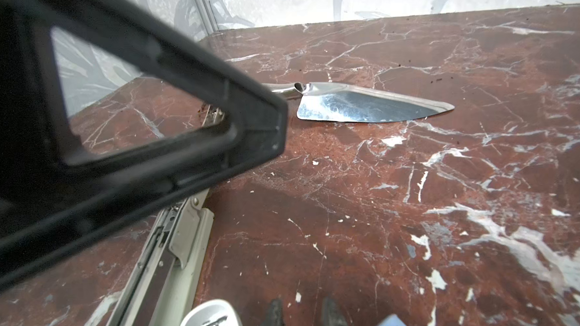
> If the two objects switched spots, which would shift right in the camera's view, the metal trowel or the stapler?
the stapler
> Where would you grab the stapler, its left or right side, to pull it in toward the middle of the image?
right
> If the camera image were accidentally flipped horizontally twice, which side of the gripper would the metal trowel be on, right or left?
right
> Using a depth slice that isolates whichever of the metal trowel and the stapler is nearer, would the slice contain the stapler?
yes
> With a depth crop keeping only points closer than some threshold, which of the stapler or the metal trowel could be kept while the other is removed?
the stapler
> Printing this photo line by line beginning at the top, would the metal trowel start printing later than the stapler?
no
